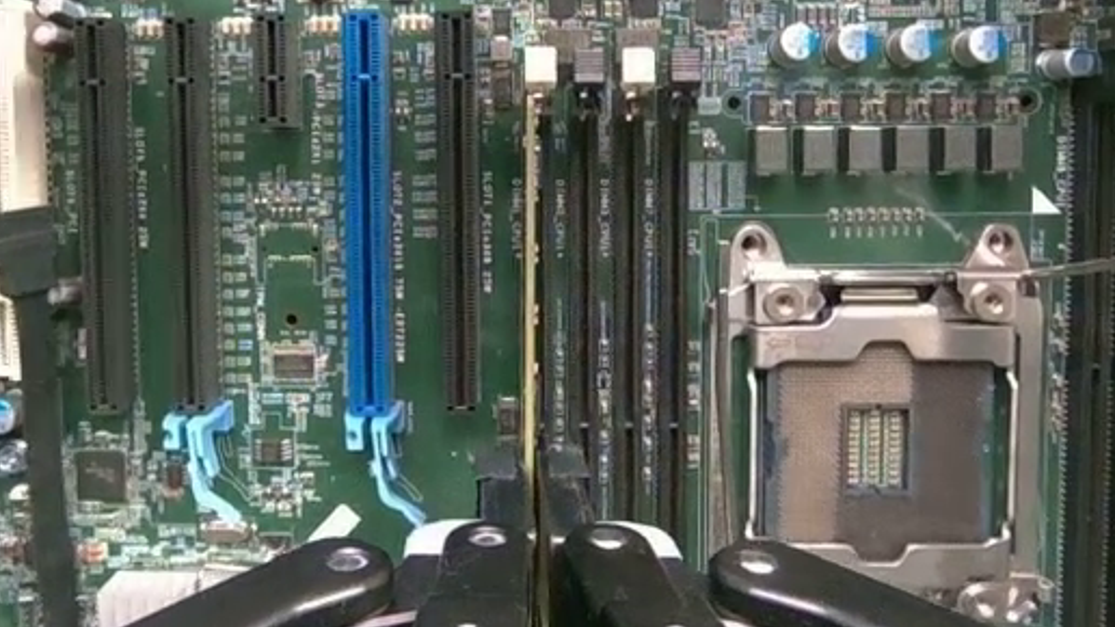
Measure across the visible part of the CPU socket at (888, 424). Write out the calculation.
Actual size ≈ 6.6 cm
Opposite edges: (750, 424), (1040, 424)
Size in the image = 1040 - 750 = 290 px
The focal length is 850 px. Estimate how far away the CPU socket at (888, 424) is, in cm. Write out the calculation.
Depth = focal length · actual size / size in the image = 850 · 6.6 / 290 = 19.3 cm
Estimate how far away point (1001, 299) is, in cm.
18.6
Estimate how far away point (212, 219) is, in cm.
19.5
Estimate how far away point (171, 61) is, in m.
0.185
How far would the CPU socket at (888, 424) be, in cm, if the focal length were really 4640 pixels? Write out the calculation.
Depth = focal length · actual size / size in the image = 4640 · 6.6 / 290 = 105.6 cm
